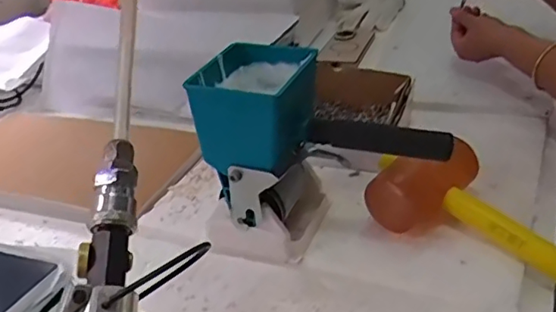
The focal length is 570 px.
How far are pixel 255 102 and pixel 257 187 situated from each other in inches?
3.27

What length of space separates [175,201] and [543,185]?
1.400ft

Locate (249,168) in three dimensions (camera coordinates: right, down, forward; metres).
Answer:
(-0.026, 0.011, 0.514)

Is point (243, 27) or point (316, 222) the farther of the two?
point (243, 27)

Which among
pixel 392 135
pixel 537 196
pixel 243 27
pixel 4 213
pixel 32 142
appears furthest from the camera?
pixel 243 27

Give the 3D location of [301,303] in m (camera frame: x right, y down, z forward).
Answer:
(0.021, 0.131, 0.505)

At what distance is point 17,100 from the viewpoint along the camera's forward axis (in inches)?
42.20

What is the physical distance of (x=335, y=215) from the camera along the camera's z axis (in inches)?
24.35

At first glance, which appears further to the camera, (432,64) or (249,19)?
(249,19)

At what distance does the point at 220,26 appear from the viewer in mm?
1057

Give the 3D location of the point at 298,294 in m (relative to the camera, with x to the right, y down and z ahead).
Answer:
(0.018, 0.125, 0.515)

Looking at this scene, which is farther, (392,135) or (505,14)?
(505,14)

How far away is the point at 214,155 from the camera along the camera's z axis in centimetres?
52.4

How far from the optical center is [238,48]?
1.866 feet

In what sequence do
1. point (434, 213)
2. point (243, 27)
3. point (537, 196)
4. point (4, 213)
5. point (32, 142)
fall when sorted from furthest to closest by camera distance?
point (243, 27) > point (32, 142) > point (4, 213) > point (537, 196) > point (434, 213)

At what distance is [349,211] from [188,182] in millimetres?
213

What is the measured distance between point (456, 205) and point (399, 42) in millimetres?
573

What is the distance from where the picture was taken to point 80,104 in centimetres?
101.7

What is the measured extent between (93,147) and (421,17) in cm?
62.3

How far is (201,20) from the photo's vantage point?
3.475ft

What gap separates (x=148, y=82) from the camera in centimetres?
94.3

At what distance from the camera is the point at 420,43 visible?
98.7 centimetres

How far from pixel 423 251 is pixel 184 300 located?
0.765 feet
